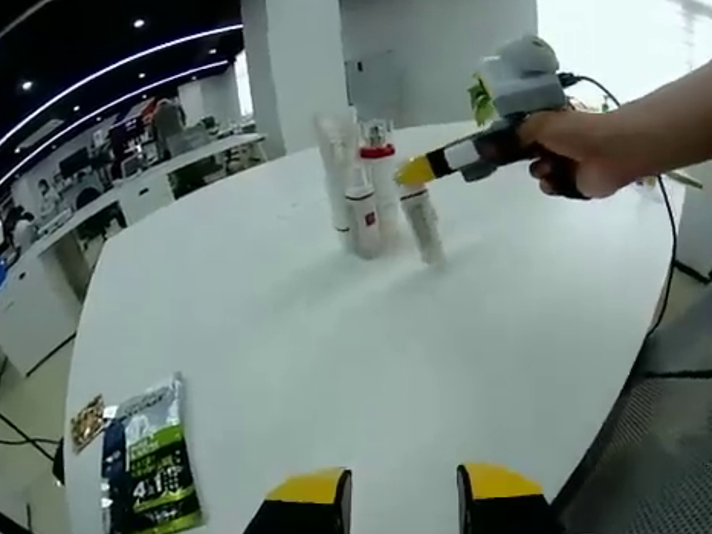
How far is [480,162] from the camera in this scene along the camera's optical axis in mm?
257

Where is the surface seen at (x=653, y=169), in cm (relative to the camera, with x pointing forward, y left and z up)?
(16.8, -22.9, 9.4)

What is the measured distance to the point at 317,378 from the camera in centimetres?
25.7

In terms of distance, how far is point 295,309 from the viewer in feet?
1.12

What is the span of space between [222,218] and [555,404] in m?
0.68

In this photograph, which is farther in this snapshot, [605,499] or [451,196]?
[451,196]

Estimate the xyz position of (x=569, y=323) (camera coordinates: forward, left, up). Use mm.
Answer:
(260, -205, -48)

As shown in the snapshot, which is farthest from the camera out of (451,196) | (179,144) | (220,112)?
(220,112)

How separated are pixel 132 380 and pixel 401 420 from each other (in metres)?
0.30

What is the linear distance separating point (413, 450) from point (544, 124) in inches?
10.56

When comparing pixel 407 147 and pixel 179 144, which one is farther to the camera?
pixel 179 144

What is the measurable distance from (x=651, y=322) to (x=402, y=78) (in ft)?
10.68

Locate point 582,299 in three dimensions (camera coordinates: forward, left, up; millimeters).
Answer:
(285, -243, -26)

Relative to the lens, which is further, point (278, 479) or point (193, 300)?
point (193, 300)

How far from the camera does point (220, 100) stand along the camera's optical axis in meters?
5.09

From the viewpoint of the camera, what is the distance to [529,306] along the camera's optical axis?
0.29 metres

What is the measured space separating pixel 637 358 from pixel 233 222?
2.217ft

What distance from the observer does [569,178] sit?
9.55 inches

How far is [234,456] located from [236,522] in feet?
0.17

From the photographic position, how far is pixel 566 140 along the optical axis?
0.669ft

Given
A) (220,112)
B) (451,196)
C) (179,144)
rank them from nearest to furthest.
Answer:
(451,196) < (179,144) < (220,112)

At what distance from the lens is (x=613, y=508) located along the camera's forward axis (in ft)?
0.36

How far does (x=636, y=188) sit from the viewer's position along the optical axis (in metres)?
0.60
